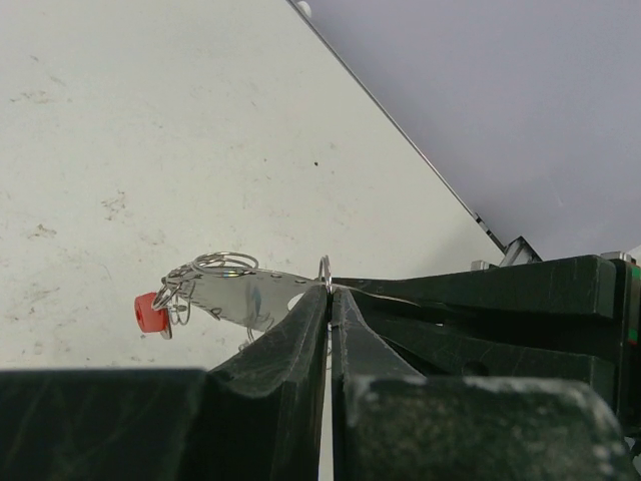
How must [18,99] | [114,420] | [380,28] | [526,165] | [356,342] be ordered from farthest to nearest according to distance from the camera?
[380,28] > [526,165] > [18,99] > [356,342] > [114,420]

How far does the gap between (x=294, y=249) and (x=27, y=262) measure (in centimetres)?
26.4

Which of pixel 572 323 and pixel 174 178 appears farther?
pixel 174 178

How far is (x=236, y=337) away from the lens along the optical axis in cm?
43.3

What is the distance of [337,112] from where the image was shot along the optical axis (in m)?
0.72

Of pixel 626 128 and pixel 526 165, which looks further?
pixel 526 165

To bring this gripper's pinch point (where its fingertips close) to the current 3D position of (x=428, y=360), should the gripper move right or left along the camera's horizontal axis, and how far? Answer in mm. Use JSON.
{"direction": "right", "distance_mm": 39}

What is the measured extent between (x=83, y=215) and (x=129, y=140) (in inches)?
4.39

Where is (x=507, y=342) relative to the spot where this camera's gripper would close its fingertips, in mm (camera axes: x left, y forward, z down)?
(-71, 18, 22)

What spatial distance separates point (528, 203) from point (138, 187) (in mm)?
648

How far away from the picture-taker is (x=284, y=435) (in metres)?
0.06

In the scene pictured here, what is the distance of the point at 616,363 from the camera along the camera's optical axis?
0.447 feet

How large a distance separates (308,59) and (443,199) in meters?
0.34

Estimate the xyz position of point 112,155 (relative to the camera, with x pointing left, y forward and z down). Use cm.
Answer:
(21.8, 46.9, -8.9)

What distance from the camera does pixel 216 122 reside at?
1.875 feet

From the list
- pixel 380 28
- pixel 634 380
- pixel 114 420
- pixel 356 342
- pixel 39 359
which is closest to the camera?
pixel 114 420

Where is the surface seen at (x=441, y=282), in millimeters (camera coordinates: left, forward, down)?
(-51, 180, 17)

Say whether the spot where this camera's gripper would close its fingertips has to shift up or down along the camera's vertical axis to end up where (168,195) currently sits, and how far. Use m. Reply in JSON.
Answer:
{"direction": "up", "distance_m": 0.067}

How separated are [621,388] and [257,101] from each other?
0.59 meters

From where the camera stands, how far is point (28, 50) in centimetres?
48.6

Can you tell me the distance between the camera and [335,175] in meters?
0.64

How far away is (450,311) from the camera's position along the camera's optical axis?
0.18 m

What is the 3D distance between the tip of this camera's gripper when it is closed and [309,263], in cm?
37.9

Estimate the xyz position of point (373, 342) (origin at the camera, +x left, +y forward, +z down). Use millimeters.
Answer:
(-11, 92, 22)

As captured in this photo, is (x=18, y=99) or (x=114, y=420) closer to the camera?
(x=114, y=420)

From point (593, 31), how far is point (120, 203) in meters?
0.68

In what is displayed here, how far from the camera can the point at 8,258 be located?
0.37 meters
